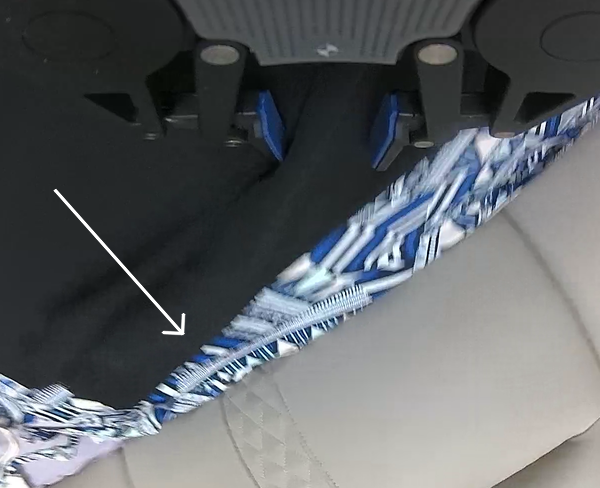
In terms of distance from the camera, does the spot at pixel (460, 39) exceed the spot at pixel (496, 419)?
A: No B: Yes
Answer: A
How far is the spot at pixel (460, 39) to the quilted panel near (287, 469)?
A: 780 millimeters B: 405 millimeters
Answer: B
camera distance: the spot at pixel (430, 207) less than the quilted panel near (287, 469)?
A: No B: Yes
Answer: B
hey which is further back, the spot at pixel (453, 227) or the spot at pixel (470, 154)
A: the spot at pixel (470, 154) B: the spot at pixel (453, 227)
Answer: B
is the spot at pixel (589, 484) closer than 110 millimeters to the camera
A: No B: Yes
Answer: A
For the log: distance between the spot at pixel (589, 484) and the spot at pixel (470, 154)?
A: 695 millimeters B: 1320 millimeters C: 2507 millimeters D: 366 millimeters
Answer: D
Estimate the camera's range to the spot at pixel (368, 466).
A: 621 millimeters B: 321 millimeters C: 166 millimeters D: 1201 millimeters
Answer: B
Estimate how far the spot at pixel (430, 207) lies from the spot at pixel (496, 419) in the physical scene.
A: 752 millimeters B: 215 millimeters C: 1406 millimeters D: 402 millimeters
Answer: B
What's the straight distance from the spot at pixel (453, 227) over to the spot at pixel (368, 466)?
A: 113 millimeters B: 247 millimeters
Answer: B
